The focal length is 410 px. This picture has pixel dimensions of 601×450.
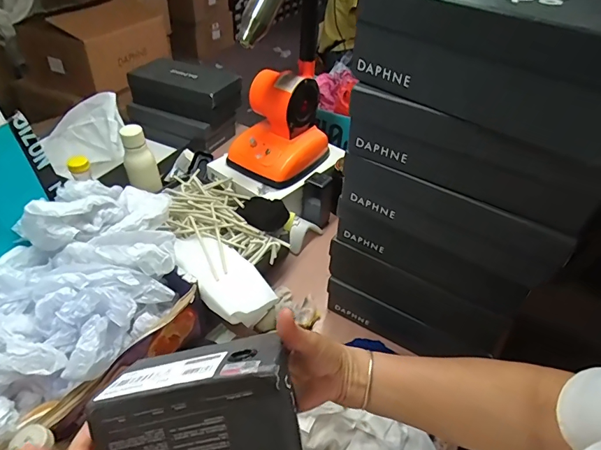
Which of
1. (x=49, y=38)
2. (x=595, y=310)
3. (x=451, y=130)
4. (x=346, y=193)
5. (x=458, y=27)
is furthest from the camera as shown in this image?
(x=49, y=38)

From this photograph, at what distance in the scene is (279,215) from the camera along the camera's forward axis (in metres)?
0.82

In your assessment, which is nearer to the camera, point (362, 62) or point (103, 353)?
point (362, 62)

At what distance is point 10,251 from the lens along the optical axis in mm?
643

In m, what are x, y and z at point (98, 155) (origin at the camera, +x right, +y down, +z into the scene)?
(-0.494, -0.170, 0.998)

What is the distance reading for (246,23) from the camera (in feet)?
2.35

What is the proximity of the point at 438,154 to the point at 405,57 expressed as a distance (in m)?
0.12

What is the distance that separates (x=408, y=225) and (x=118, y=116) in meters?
0.80

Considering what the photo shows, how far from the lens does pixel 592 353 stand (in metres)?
1.16

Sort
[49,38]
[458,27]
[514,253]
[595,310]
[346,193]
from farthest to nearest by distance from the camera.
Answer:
[49,38] > [595,310] > [346,193] > [514,253] > [458,27]

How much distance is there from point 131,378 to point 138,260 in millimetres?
305

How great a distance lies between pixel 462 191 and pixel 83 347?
519 millimetres

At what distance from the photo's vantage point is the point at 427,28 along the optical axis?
413 mm

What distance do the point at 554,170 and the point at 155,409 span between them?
0.44 m

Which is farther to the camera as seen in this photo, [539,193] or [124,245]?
[124,245]

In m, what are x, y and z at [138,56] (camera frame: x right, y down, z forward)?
(-0.870, -0.904, 2.190)

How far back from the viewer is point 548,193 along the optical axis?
0.45 m

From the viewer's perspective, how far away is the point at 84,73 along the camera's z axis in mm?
2058

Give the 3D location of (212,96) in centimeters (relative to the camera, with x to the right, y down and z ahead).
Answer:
(-23.3, -34.3, 108.4)

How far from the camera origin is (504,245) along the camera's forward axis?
1.657 feet

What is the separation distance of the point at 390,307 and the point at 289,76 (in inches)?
20.48

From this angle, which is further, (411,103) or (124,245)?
(124,245)

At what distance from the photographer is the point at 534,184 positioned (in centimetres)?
45.0
